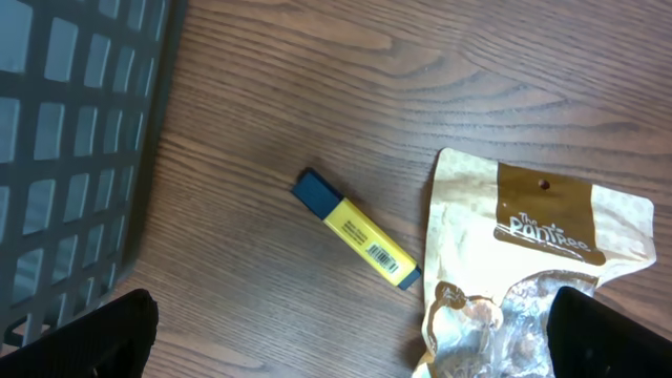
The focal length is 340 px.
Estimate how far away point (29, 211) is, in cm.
15.2
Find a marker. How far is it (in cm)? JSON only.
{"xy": [357, 244], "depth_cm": 25.5}
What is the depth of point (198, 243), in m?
0.283
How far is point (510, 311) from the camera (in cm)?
24.2
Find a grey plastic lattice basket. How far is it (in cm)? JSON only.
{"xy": [63, 158], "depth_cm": 16.3}
